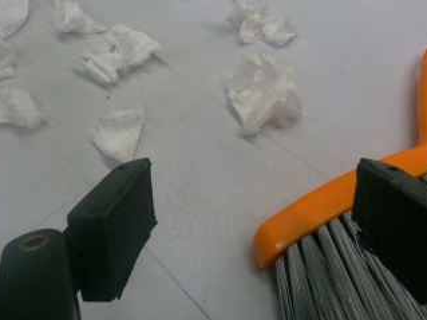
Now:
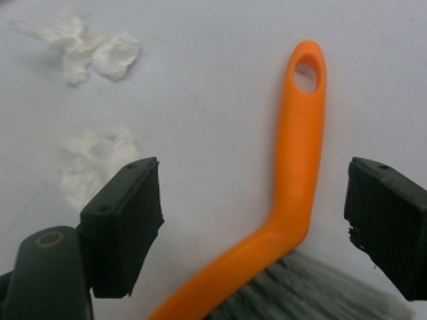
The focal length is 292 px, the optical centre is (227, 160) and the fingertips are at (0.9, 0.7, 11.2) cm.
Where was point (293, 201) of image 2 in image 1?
out of view
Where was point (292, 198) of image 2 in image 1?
out of view
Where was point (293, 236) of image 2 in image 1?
out of view
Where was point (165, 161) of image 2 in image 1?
[316, 102]
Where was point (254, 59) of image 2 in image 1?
[391, 51]
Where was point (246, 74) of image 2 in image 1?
[385, 59]
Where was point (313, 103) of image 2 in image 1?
out of view
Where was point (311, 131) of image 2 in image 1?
out of view
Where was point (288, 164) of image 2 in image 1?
out of view
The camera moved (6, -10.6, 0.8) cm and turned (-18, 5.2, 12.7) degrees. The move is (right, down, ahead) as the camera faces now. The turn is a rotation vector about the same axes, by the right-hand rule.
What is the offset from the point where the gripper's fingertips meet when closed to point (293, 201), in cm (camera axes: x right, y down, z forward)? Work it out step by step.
Same point in image 1: out of view, so can't triangulate
Estimated depth: about 14.7 cm
Right of the camera = (x - centre x) * depth / focal length = (293 - 227) * 14.7 / 292 = 3.3 cm
Down from the camera = (y - centre y) * depth / focal length = (201 - 160) * 14.7 / 292 = 2.1 cm
From the fingertips = (right, down, depth) - fingertips = (3.3, 2.1, 14.7) - (0.9, 0.7, 11.2) = (2.4, 1.4, 3.5) cm
Between the fingers? no
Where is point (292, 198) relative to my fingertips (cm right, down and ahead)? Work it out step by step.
Same point in image 1: out of view, so can't triangulate
Estimated depth: about 14.7 cm
Right of the camera = (x - centre x) * depth / focal length = (292 - 227) * 14.7 / 292 = 3.3 cm
Down from the camera = (y - centre y) * depth / focal length = (198 - 160) * 14.7 / 292 = 1.9 cm
From the fingertips = (right, down, depth) - fingertips = (3.3, 1.9, 14.7) - (0.9, 0.7, 11.2) = (2.4, 1.2, 3.5) cm
Between the fingers? no
